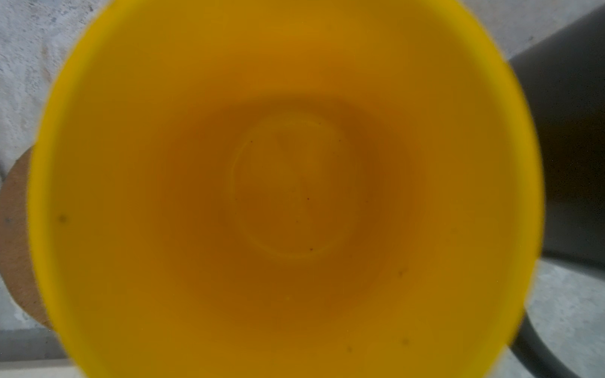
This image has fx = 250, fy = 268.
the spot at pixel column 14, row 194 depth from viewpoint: 128 mm
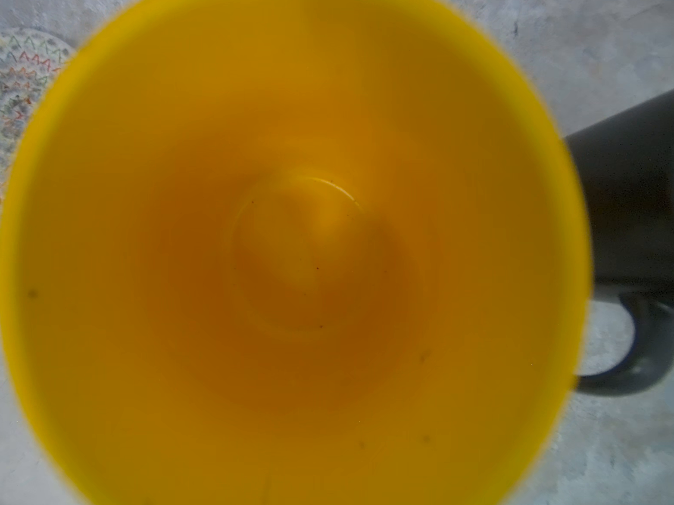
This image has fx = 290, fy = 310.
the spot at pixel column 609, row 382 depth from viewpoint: 135 mm
